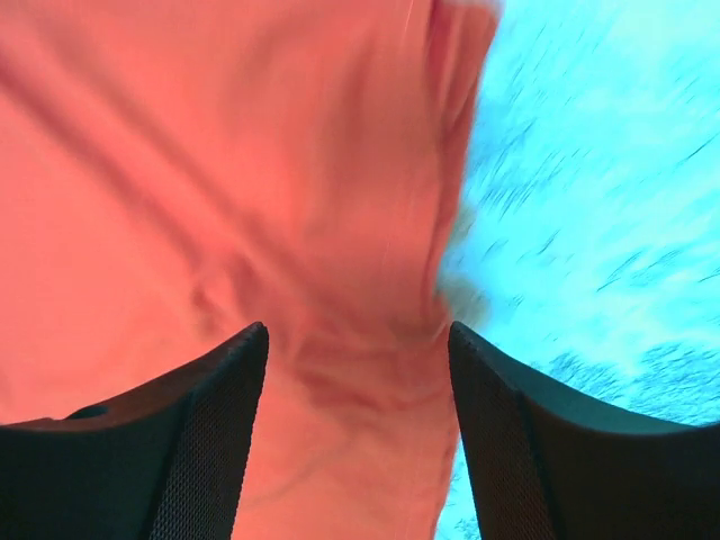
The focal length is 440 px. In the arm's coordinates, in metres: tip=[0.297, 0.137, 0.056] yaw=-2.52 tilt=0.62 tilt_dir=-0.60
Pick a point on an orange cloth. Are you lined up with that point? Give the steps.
Orange cloth: at (223, 165)
Where the gripper would land if lowered straight down: (382, 290)
Offset right in the picture: about -0.071 m
Offset up in the picture: about 0.051 m
Picture right, in the arm's axes = (cos(yaw), sin(yaw)) = (cos(-2.52), sin(-2.52)) = (-0.813, -0.582)
Picture up, in the arm's axes = (-sin(yaw), cos(yaw)) = (0.582, -0.813)
Move = offset right * picture right + offset up * picture up = -0.071 * (-0.813, -0.582) + 0.051 * (0.582, -0.813) = (0.087, 0.000) m
Goal = tip + move = (0.297, 0.137) + (0.087, 0.000) = (0.384, 0.137) m
Distance to move = sqrt(0.087^2 + 0.000^2) = 0.087 m
Lined up (within 0.02 m)? 0.087 >= 0.02, so no
